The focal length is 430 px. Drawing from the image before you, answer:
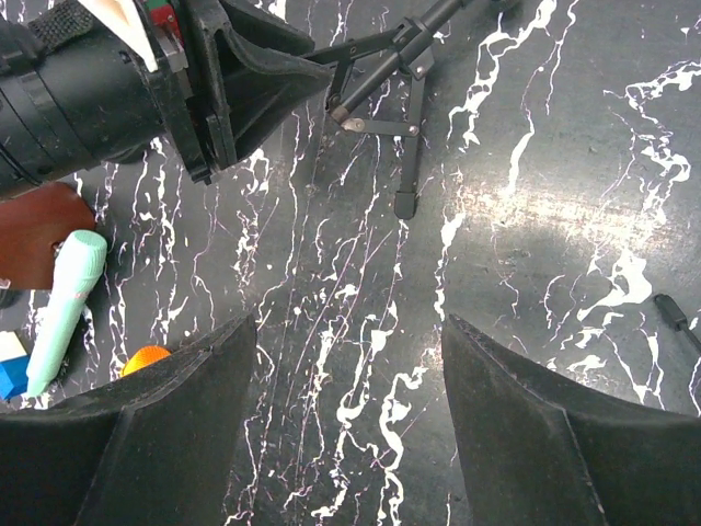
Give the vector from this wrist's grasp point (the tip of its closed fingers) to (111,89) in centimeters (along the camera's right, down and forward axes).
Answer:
(-9.3, -9.0, 1.9)

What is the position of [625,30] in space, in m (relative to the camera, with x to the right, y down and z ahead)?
(0.181, -0.156, 0.279)

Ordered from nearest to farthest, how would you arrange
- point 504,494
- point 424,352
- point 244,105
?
point 504,494, point 244,105, point 424,352

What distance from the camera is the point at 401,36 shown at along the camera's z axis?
280 millimetres

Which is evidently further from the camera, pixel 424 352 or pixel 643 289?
pixel 424 352

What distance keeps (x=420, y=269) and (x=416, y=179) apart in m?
0.071

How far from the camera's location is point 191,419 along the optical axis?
0.090m

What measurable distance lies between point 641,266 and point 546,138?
0.108 metres

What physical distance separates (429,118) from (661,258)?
0.616ft

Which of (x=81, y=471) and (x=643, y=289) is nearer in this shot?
(x=81, y=471)

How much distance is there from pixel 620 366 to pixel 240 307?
0.320m

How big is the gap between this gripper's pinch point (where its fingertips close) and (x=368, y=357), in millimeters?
227

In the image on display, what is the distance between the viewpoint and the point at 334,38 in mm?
359

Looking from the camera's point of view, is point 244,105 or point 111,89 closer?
point 111,89

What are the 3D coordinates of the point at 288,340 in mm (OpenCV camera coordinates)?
(-58, 68, 399)

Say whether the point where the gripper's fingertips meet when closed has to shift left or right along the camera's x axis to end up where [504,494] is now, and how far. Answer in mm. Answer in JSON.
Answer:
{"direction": "right", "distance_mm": 33}

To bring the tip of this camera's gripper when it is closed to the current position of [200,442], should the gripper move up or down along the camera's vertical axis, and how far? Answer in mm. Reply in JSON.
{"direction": "down", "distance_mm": 19}

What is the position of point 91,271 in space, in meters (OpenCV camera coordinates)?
(-0.281, 0.004, 0.460)

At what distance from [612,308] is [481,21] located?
8.92 inches

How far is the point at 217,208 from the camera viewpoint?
1.376ft

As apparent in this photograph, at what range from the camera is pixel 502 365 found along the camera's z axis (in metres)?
0.097

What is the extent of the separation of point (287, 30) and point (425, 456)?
0.326 metres

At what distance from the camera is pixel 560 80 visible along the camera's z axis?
0.971ft

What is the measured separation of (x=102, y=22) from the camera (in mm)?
165

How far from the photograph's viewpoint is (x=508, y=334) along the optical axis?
0.322 metres

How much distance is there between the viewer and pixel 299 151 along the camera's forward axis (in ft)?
1.245

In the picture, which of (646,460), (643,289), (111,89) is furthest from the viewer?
(643,289)
